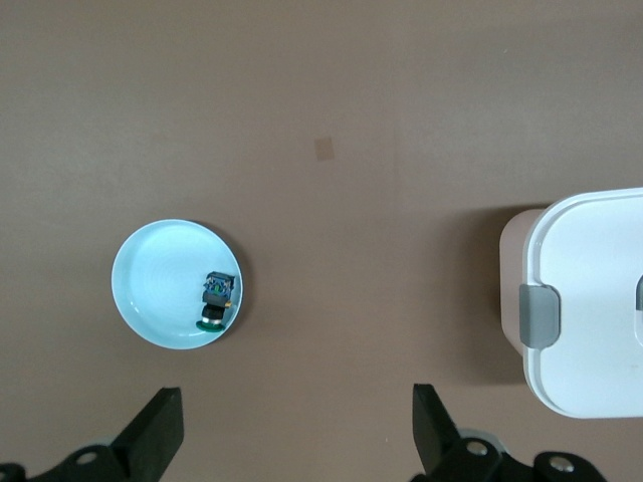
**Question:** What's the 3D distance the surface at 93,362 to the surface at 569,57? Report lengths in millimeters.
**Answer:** 784 mm

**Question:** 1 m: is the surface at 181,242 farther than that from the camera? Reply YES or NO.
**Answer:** NO

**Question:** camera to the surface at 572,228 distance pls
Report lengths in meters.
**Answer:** 0.370 m

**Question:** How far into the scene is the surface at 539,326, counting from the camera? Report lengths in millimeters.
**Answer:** 383 mm

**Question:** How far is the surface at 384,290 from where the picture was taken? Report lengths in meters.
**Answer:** 0.545 m

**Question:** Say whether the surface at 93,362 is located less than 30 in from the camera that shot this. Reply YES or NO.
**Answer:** YES

